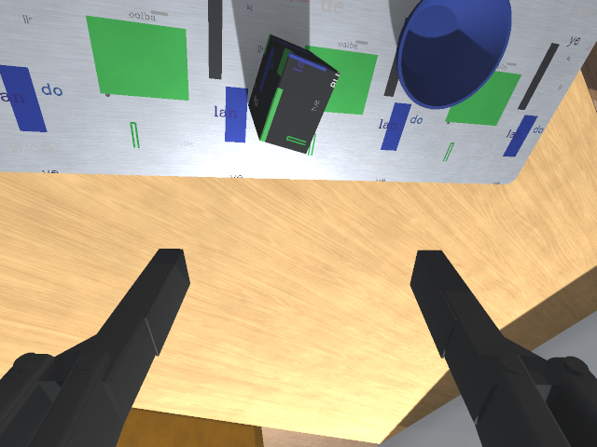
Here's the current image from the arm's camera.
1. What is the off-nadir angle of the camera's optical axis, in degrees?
39 degrees
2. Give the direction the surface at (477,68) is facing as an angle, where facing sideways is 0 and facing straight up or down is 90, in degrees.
24 degrees
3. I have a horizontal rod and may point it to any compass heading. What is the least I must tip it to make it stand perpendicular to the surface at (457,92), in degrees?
21 degrees
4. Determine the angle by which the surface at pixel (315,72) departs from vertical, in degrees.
90 degrees
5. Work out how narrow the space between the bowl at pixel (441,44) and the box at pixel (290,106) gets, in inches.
2.4 inches
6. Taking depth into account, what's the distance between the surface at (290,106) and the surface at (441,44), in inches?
7.0 inches
